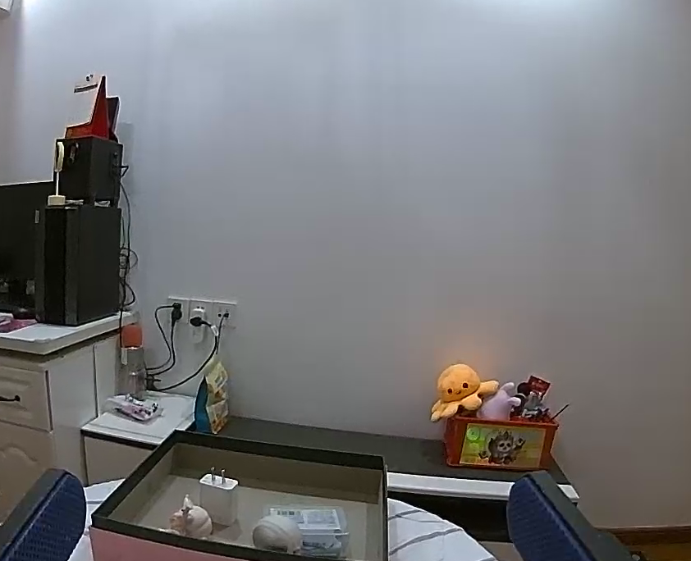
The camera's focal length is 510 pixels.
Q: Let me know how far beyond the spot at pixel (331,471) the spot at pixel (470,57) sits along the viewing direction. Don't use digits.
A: three feet
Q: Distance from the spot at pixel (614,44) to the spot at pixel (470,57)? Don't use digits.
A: two feet
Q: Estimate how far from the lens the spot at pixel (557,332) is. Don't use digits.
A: five feet
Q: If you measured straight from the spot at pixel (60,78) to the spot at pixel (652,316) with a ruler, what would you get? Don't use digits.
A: eight feet
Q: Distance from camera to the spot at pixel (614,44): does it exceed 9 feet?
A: nope
